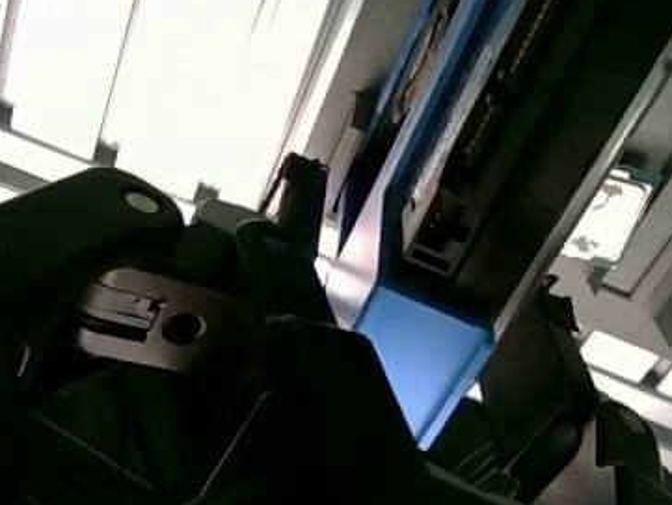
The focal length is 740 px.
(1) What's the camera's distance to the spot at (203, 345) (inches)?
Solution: Roughly 4.3 inches
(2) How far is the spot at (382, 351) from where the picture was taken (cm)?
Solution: Roughly 12.0 centimetres
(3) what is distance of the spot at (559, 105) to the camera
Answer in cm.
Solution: Roughly 10.5 centimetres
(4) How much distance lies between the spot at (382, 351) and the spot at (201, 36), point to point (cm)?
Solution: Roughly 17.0 centimetres
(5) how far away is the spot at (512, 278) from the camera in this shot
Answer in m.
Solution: Roughly 0.117 metres
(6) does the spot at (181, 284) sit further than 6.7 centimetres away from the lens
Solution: Yep
